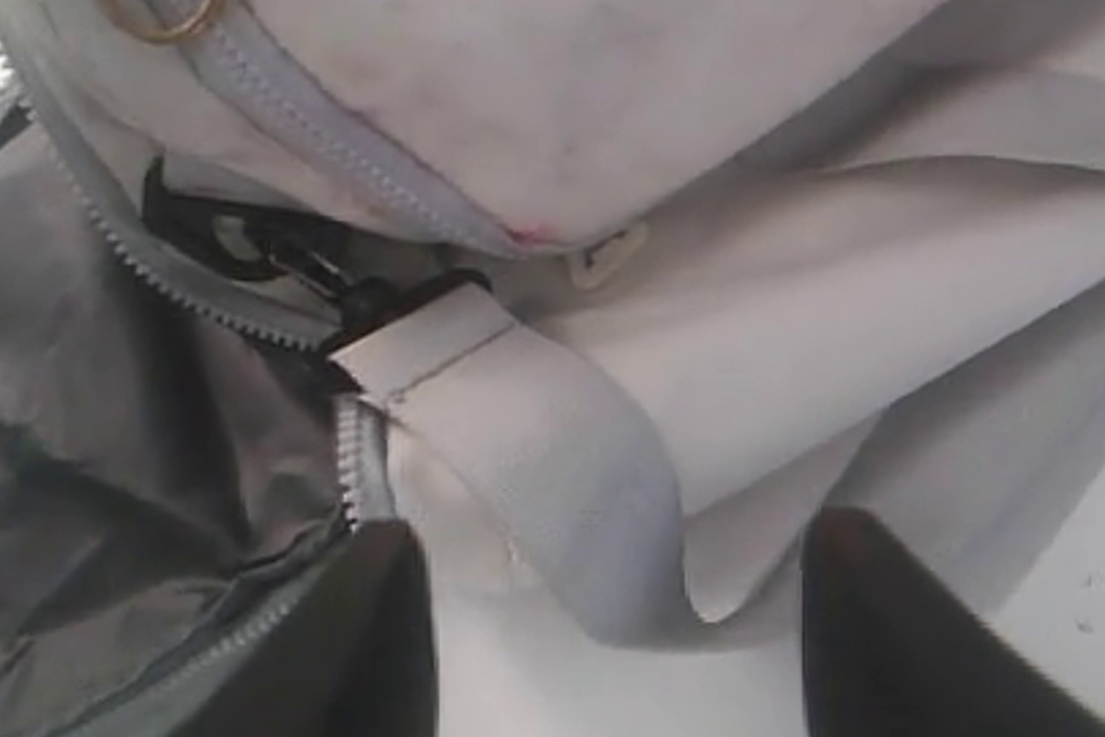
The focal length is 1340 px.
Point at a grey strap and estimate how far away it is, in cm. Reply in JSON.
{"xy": [560, 454], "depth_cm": 26.0}
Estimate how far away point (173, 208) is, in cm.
31.7
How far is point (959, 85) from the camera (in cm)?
31.8
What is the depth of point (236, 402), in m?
0.360
